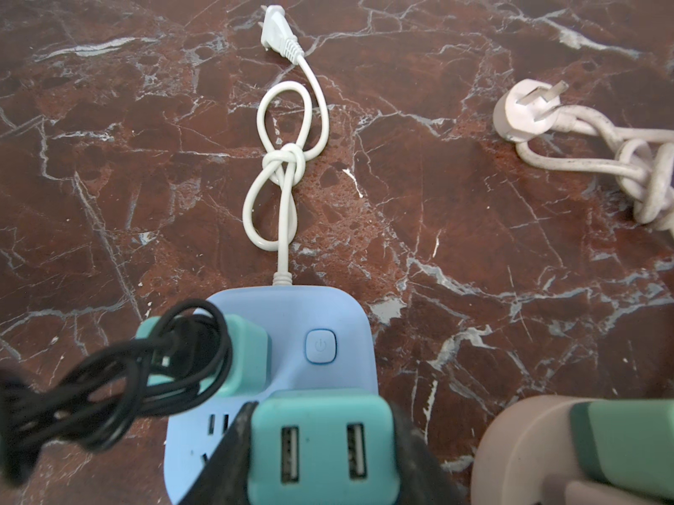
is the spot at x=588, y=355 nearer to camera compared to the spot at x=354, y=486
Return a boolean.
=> False
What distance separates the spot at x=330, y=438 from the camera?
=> 7.6 cm.
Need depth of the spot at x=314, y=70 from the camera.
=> 25.8 cm.
